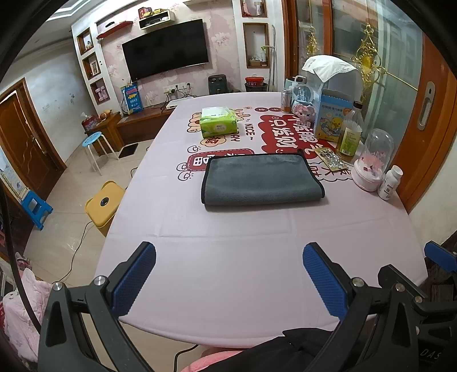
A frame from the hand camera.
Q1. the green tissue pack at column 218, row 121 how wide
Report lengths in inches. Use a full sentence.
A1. The real width of the green tissue pack at column 218, row 121 is roughly 5.4 inches.

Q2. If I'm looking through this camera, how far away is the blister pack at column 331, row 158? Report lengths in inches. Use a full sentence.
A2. The blister pack at column 331, row 158 has a depth from the camera of 19.5 inches.

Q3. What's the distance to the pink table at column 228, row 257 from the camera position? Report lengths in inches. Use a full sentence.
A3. The z-distance from the camera to the pink table at column 228, row 257 is 13.3 inches.

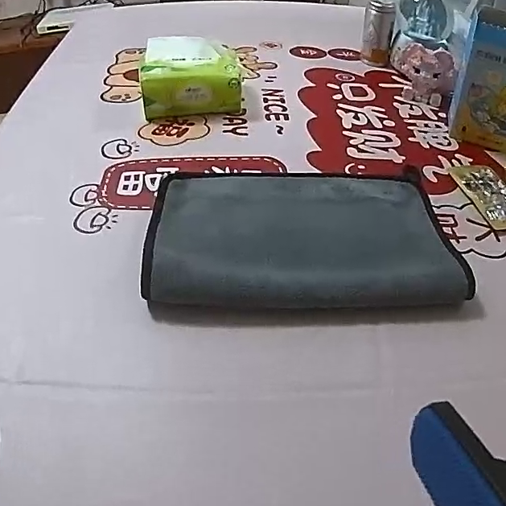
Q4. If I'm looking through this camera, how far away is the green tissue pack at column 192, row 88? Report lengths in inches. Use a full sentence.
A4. The green tissue pack at column 192, row 88 has a depth from the camera of 24.6 inches.

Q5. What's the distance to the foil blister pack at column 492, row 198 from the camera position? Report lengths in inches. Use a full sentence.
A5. The z-distance from the camera to the foil blister pack at column 492, row 198 is 20.2 inches.

